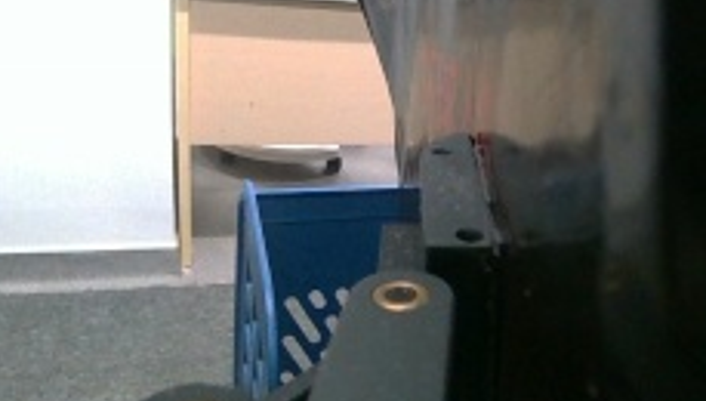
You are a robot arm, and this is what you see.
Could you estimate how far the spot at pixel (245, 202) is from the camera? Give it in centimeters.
23.5 centimeters
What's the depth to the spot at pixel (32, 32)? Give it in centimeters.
135.1 centimeters
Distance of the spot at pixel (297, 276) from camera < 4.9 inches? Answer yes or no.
no
